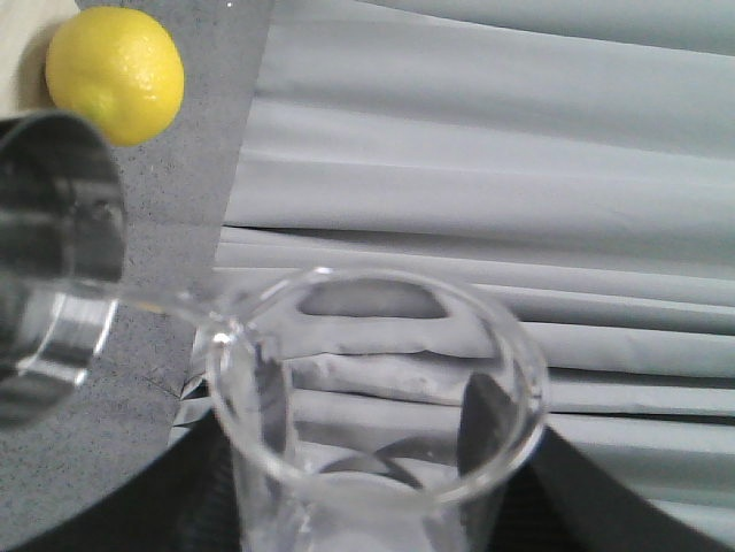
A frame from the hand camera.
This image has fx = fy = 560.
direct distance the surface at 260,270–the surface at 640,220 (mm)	441
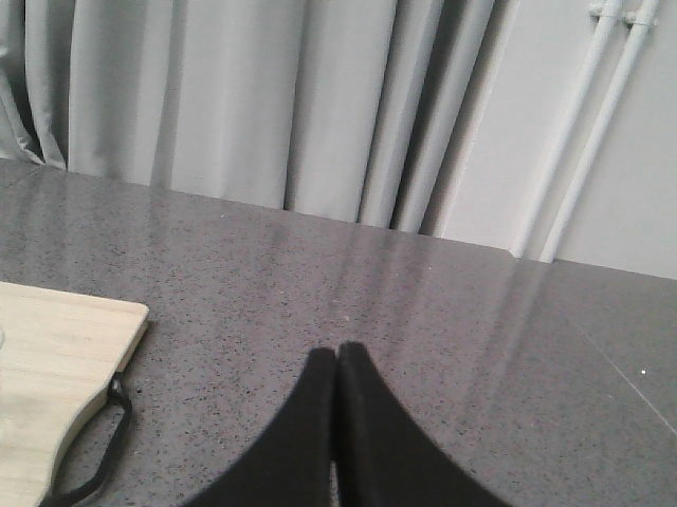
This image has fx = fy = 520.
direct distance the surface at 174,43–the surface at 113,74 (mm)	86
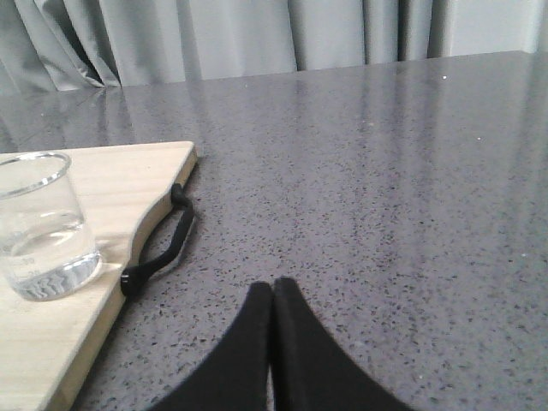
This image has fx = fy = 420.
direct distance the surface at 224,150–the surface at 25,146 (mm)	237
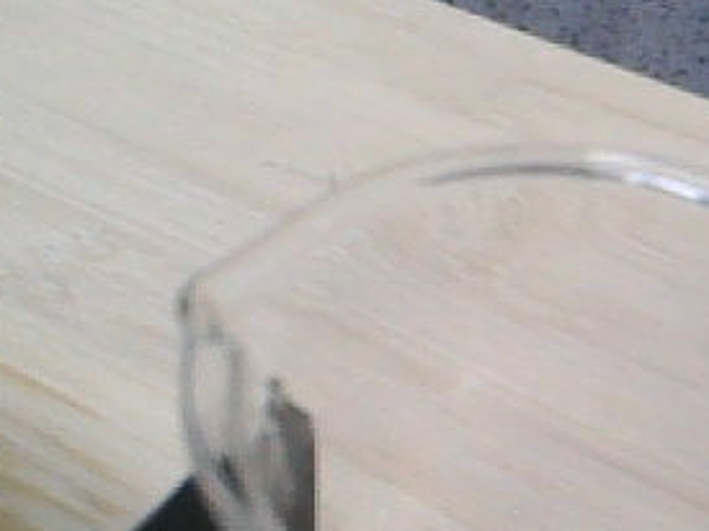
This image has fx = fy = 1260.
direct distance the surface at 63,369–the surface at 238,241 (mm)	35
